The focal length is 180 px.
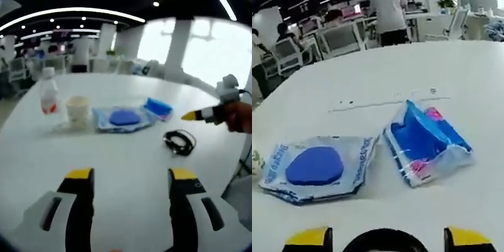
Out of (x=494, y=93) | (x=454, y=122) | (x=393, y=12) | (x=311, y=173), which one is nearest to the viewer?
(x=311, y=173)

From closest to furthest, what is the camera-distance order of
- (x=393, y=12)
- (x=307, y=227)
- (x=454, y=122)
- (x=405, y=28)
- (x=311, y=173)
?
(x=307, y=227) → (x=311, y=173) → (x=454, y=122) → (x=393, y=12) → (x=405, y=28)

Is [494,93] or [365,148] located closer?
[365,148]

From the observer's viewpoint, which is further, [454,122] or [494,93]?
[494,93]

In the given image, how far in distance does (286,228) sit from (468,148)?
0.926ft

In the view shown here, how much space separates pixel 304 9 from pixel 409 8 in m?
2.967

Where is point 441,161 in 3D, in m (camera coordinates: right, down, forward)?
(0.077, 0.042, 0.210)

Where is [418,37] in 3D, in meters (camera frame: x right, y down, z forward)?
(0.607, -1.384, 2.585)

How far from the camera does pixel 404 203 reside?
0.675ft

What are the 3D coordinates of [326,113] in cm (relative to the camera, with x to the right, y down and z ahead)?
(-12.4, -3.2, 43.7)

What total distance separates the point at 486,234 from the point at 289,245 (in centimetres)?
18.6

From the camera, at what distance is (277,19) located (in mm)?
4051

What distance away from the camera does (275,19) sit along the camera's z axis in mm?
4012

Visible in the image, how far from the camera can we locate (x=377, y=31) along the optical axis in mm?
2378

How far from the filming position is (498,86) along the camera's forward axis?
14.74 inches

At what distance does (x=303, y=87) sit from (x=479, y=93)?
1.963ft

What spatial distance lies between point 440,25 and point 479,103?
2625mm

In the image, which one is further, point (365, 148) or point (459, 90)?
point (459, 90)

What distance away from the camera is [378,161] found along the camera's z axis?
0.272m

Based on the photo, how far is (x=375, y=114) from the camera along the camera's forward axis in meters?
0.379

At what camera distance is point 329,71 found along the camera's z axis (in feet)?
2.466

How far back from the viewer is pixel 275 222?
0.219 meters

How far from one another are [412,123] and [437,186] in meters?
0.108
